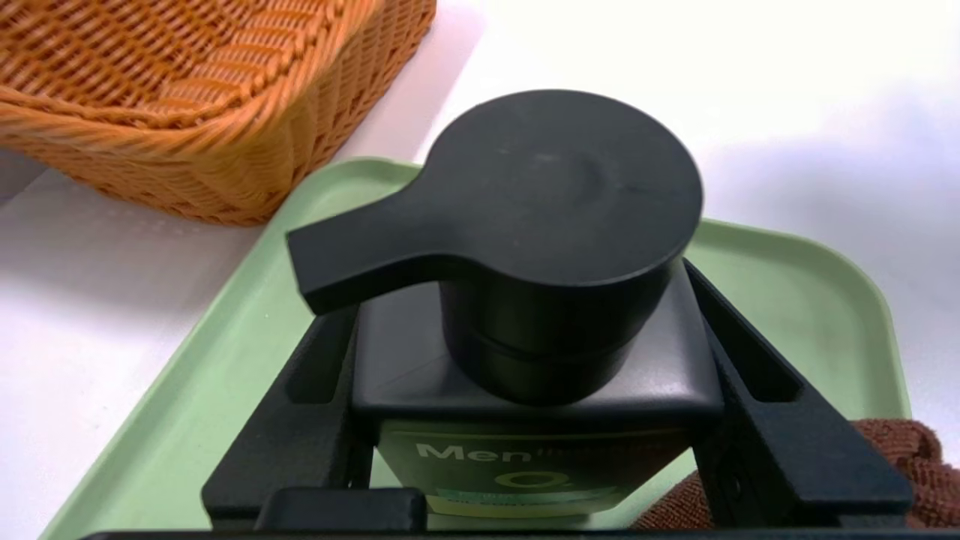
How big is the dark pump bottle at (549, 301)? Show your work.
Physical span ≈ 6.5 cm
Opposite edges: (363, 429), (701, 198)
Span in the image = √((701 − 363)² + (429 − 198)²) = 409 px
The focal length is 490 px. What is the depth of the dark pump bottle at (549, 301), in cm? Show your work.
Depth = focal length × physical span / span in the image = 490 × 6.5 / 409 = 7.8 cm
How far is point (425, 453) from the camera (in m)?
0.09
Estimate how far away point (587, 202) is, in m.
0.06
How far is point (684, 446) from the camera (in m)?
0.09
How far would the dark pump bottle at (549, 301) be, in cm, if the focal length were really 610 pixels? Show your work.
Depth = focal length × physical span / span in the image = 610 × 6.5 / 409 = 9.7 cm
